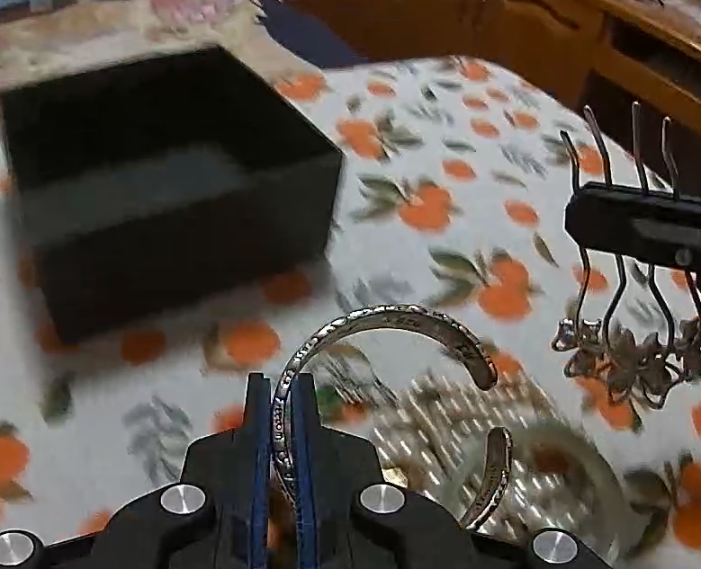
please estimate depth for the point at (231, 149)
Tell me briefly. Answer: The camera is 29.2cm from the point at (231, 149).
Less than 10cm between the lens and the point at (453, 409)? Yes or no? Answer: no
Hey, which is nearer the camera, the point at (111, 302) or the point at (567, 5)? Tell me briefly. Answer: The point at (111, 302) is the nearer one.
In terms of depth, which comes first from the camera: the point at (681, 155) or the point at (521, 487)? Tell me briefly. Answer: Going with the point at (521, 487).
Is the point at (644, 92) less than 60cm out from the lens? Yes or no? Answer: no
